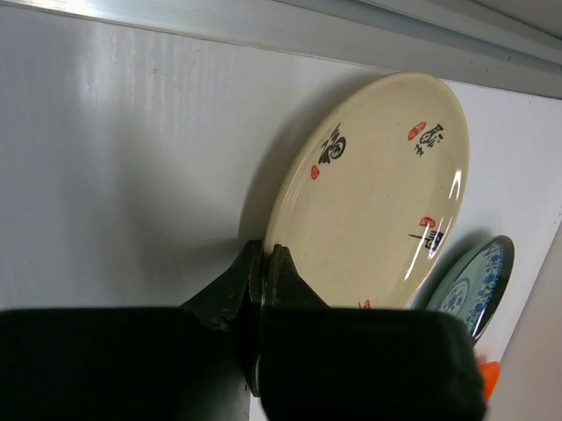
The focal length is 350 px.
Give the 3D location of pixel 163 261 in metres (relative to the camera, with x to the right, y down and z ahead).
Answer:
(-0.044, 0.018, 0.129)

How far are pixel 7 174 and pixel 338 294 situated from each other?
16.2cm

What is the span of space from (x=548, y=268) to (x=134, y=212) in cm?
58.1

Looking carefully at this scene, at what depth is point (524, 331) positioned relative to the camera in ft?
1.733

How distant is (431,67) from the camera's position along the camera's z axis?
0.631 ft

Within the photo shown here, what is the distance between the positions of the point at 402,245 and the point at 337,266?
2.35 inches

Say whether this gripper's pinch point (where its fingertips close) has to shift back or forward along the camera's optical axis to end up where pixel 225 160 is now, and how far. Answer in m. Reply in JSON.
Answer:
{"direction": "back", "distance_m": 0.019}

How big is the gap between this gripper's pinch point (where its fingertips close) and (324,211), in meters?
0.038

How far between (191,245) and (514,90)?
0.266 metres

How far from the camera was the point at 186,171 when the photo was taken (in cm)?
12.2

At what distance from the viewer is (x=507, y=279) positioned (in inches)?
13.50

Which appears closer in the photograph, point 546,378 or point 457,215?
point 457,215

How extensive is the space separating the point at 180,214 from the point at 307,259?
7.2 centimetres

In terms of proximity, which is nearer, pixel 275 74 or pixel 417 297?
pixel 275 74

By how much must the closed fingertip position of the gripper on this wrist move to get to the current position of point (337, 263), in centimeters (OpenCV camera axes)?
(3.7, 1.1, 4.1)

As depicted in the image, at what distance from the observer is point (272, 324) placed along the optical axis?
34 millimetres

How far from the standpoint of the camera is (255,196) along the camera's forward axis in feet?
0.471

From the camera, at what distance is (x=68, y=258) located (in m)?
0.108

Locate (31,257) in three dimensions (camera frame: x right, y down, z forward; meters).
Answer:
(-0.075, 0.013, 0.102)

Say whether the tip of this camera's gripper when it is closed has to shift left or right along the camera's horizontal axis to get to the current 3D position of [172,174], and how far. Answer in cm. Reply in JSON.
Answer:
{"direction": "left", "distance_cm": 3.2}

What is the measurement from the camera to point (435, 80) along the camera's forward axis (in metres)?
0.172

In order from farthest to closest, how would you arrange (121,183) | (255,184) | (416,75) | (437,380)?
(416,75) → (255,184) → (121,183) → (437,380)

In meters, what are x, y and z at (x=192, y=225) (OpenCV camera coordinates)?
(-0.033, 0.005, 0.131)

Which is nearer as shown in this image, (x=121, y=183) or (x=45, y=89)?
(x=45, y=89)

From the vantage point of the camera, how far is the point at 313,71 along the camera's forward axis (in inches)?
5.50

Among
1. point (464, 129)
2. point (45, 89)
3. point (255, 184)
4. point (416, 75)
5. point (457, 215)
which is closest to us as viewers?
point (45, 89)

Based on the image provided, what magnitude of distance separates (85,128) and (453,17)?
0.203 metres
